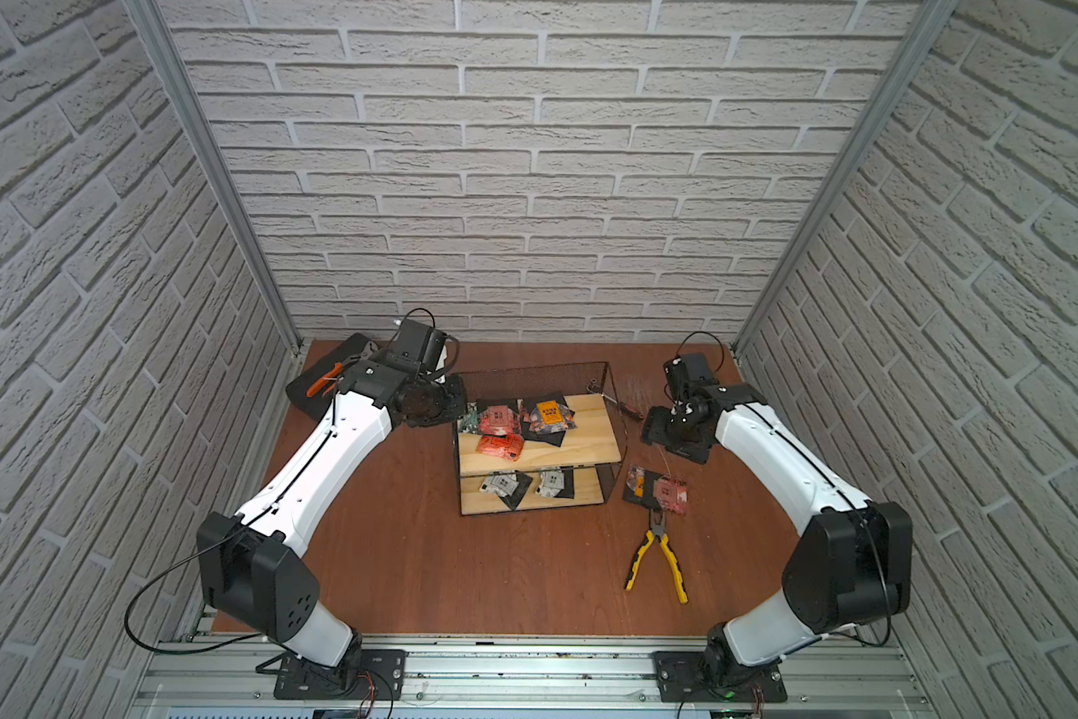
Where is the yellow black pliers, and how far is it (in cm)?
(657, 517), 92.3 cm
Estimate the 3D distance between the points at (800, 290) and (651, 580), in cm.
71.2
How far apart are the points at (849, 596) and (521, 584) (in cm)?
51.6
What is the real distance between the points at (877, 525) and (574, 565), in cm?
50.3
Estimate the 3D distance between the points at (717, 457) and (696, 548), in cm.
22.3
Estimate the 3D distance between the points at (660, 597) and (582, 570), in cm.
14.2
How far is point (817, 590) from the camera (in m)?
0.460
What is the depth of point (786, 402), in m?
1.085
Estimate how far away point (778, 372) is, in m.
1.113
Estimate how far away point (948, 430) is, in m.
0.693
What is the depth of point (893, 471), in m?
0.789
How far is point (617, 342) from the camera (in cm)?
125.6
